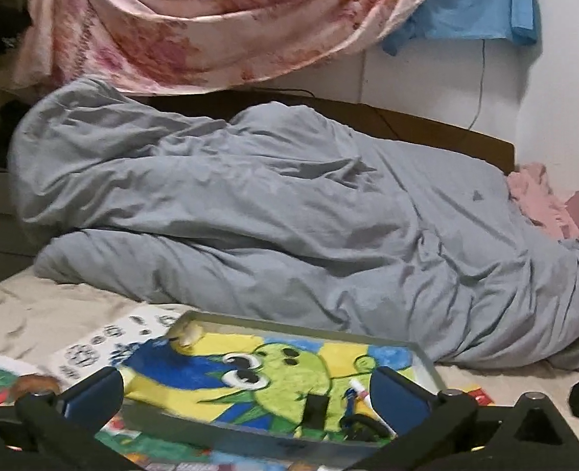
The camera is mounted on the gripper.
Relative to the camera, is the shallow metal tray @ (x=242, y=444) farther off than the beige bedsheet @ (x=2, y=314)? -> No
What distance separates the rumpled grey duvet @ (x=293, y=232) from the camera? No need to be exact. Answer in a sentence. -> The z-distance from the camera to the rumpled grey duvet @ (x=293, y=232) is 625 mm.
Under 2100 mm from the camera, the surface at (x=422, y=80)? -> Yes
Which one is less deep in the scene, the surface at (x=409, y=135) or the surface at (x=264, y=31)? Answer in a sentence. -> Between the surface at (x=409, y=135) and the surface at (x=264, y=31), the one that comes first in depth is the surface at (x=264, y=31).
